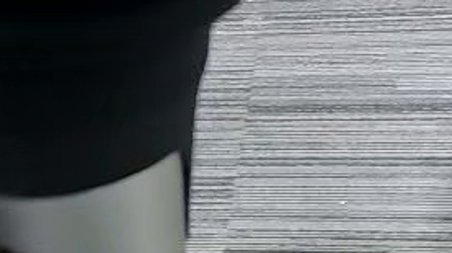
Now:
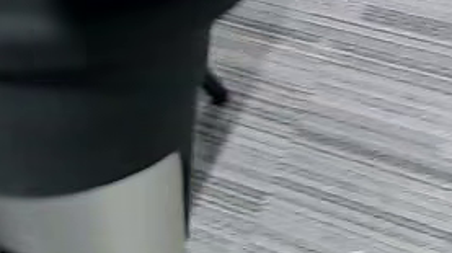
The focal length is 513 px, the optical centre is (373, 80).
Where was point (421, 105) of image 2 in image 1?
[364, 49]
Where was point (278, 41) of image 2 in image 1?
hidden
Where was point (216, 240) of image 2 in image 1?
[198, 237]
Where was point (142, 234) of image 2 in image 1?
on the gripper
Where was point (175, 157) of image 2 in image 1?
on the gripper
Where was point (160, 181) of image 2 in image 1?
on the gripper
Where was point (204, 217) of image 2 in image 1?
hidden
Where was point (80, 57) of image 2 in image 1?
on the gripper
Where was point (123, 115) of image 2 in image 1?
on the gripper
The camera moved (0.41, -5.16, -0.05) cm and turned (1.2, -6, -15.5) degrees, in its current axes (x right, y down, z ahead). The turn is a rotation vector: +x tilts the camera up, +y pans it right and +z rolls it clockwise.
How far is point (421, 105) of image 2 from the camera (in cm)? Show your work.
Match in image 1: (364, 49)
Lens distortion: small
Without the rotation = (364, 49) rotated by (-1.2, 6, 15.5) degrees = (424, 66)
Parallax in y = 66 - 105 = -39 px
Pixels from centre = 66 - 80 = -14 px
Depth = (focal length × move down - pixels from centre × move ahead) / parallax = (513 × (-5.16) - (-14) × (-0.05)) / (-39) = (-2647.08 - 0.7) / (-39) = -2647.78 / (-39) = 67.9 cm
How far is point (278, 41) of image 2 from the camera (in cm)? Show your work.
Match in image 1: hidden, so can't triangulate
Depth by eye ≈ 74.3 cm
